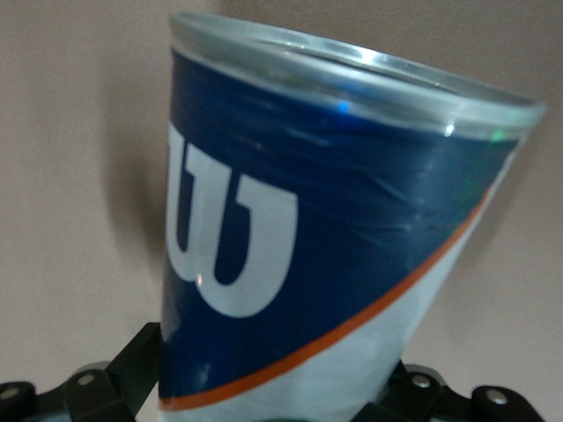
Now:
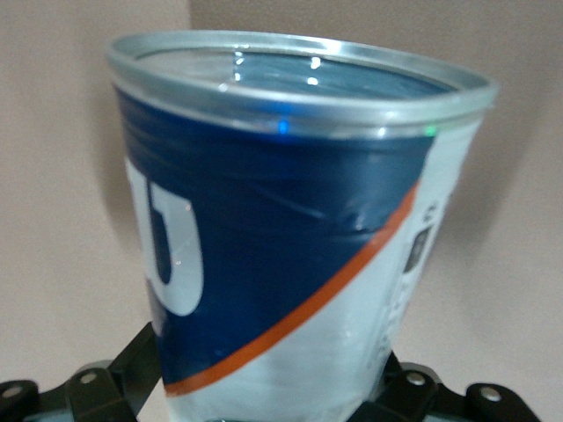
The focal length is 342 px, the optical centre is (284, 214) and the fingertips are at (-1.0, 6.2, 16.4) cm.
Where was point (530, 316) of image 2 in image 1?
[507, 327]
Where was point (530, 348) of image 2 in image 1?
[503, 358]
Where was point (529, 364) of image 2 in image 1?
[501, 373]
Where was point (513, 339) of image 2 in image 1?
[489, 348]
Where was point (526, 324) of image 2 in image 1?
[503, 334]
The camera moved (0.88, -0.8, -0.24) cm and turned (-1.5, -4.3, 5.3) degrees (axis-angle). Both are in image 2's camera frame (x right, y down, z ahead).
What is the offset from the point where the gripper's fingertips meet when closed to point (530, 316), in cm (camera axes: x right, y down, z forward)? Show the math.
In image 1: (507, 327)
Lens distortion: small
With the camera's turn undone = (507, 327) rotated by (1.5, 4.3, -5.3) degrees = (553, 300)
Disparity in x = 553 - 530 = 23 px
Pixels from centre = 553 - 284 = 269 px
Depth = (focal length · move right - pixels from centre · move ahead) / disparity = (342 · 0.88 - 269 · (-0.24)) / 23 = (300.96 - (-64.56)) / 23 = 365.52 / 23 = 15.9 cm
Right of the camera ≈ 11.6 cm
Down from the camera ≈ 4.8 cm
From the fingertips = (right, down, depth) - fingertips = (11.6, 4.8, 15.9) - (-1.0, 6.2, 16.4) = (12.6, -1.4, -0.5) cm
Would the fingertips close on that exact spot? no
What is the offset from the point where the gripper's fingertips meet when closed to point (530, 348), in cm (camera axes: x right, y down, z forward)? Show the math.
In image 1: (503, 358)
Lens distortion: small, but the point shifts too little to triangulate reliably
Estimated depth ≈ 16.6 cm
Right of the camera ≈ 12.1 cm
Down from the camera ≈ 6.6 cm
From the fingertips = (right, down, depth) - fingertips = (12.1, 6.6, 16.6) - (-1.0, 6.2, 16.4) = (13.1, 0.4, 0.2) cm
Would the fingertips close on that exact spot? no
